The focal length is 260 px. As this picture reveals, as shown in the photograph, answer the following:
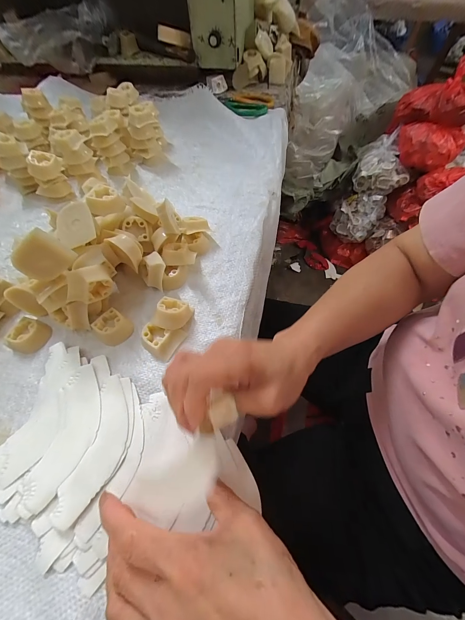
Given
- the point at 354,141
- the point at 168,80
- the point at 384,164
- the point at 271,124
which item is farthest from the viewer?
the point at 354,141

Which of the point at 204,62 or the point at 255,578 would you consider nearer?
the point at 255,578

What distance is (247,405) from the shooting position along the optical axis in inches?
7.33

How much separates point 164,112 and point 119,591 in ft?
2.441

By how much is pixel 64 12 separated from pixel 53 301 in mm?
724

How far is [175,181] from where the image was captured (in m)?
0.454

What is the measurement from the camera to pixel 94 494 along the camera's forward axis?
8.32 inches

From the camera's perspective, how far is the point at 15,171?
1.361 feet

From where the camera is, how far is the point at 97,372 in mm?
269

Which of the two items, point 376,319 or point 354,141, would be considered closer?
point 376,319

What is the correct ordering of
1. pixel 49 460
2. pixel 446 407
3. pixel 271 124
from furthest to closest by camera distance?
pixel 271 124
pixel 49 460
pixel 446 407

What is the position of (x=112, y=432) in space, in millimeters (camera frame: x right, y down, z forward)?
(-109, 111, 239)

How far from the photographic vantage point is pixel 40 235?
231 mm

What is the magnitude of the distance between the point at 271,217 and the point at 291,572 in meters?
0.406

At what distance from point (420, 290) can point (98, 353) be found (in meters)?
0.351

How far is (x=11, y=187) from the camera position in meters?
0.466

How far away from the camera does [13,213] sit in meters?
0.420

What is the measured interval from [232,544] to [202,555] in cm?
2.1

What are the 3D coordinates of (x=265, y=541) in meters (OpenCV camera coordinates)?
(0.020, 0.144, 0.164)

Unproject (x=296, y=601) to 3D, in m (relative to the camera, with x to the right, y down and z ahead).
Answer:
(0.035, 0.160, 0.144)

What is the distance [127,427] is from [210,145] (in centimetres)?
50.6

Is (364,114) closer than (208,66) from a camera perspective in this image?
No

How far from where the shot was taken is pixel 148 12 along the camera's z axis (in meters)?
0.561
